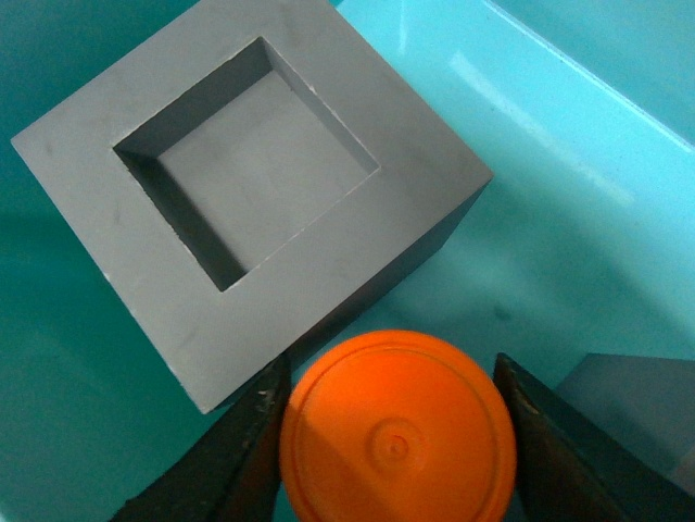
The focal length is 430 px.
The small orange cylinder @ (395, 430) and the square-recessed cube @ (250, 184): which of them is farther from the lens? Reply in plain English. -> Ranking the small orange cylinder @ (395, 430) and the square-recessed cube @ (250, 184) by depth, the farther comes out as the square-recessed cube.
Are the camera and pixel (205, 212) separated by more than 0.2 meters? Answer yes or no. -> No
